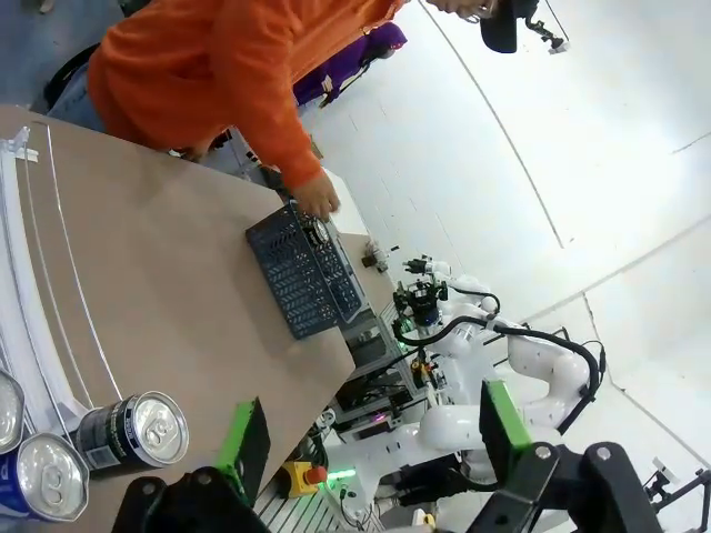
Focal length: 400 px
Prompt: How far back from the lens is the Pepsi can near (132,432)? I need it in meters. Round it.
Response: 0.2

Prompt: Need the farther of the surface at (654,195) and the surface at (33,168) from the camera.
Response: surface at (654,195)

Prompt: How much more distant than the surface at (290,16) is the surface at (606,172)? I need it in meters. Round it.
Response: 3.2

Prompt: distance from the surface at (606,172) to the Pepsi can near (132,432)? I need it in meters. Round it.
Response: 4.7

Prompt: Is the surface at (274,361) or the surface at (589,138) the nearer one?
Response: surface at (274,361)

Prompt: Estimate the distance from the camera to the surface at (437,49). I need it in meters. Round it.
Response: 4.4

